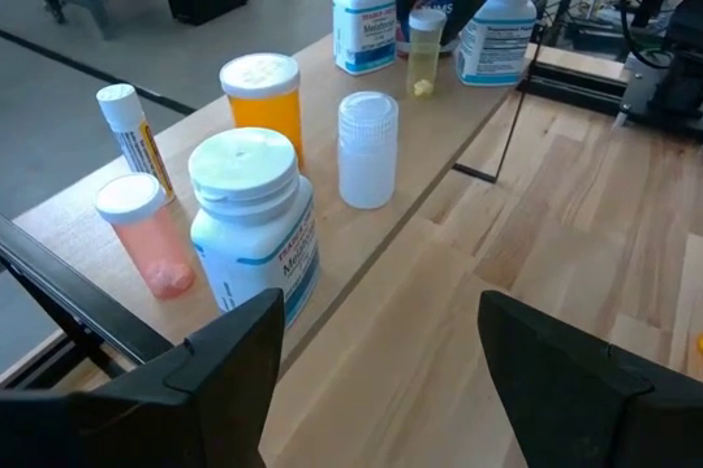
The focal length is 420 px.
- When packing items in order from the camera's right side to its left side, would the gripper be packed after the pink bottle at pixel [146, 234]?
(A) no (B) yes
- (A)
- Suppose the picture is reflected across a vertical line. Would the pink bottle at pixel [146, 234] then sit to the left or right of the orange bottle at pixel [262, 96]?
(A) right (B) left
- (A)
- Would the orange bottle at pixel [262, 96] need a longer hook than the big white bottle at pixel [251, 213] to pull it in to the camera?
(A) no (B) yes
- (B)
